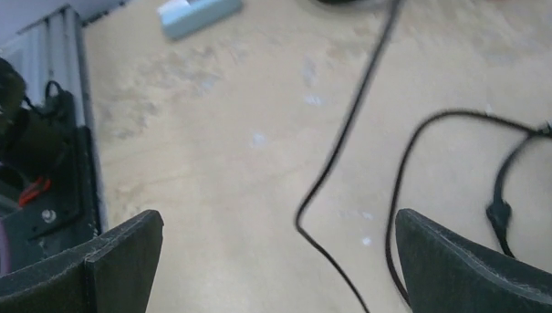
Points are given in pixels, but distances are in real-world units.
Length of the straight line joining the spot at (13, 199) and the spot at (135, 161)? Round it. 16 centimetres
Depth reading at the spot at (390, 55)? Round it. 40 centimetres
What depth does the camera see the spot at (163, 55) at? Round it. 52 centimetres
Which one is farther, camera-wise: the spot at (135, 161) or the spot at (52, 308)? The spot at (135, 161)
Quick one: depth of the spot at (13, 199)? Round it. 46 centimetres
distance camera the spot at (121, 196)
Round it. 42 centimetres
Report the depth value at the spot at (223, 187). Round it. 39 centimetres
